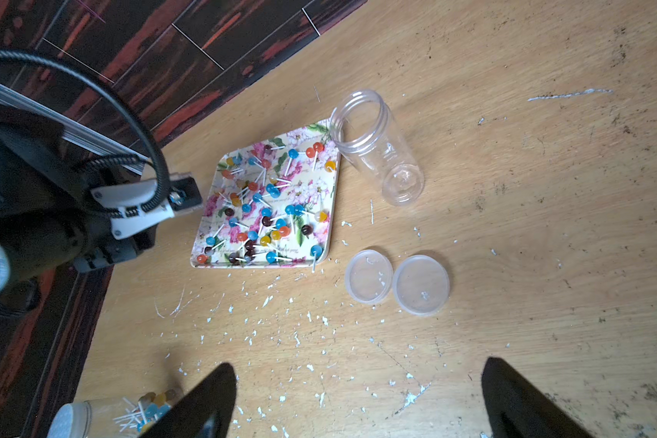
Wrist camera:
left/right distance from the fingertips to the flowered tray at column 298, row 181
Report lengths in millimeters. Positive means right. -91
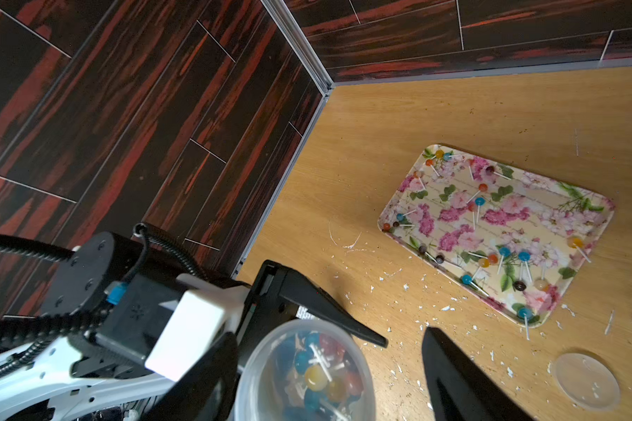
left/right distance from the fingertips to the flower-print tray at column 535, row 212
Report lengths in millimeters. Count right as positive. +335
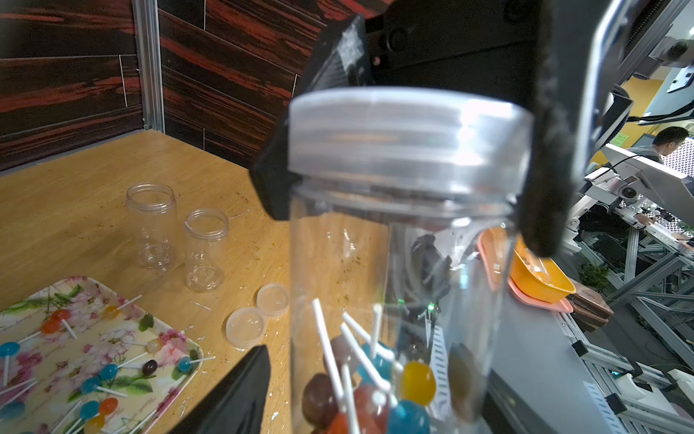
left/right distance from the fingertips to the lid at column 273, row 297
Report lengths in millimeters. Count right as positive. -141
